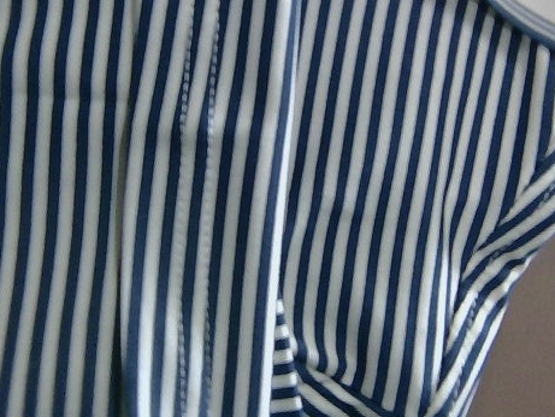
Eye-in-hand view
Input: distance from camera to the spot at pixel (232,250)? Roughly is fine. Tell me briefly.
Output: Approximately 14 centimetres.
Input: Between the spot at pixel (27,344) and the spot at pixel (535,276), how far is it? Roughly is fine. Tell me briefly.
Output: Close to 14 centimetres.
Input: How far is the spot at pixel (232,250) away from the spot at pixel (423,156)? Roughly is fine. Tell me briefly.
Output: approx 6 centimetres
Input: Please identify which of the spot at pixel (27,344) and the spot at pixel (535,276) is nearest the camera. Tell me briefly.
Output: The spot at pixel (27,344) is nearer the lens.
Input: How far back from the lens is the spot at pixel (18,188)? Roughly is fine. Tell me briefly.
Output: 13 centimetres or so.
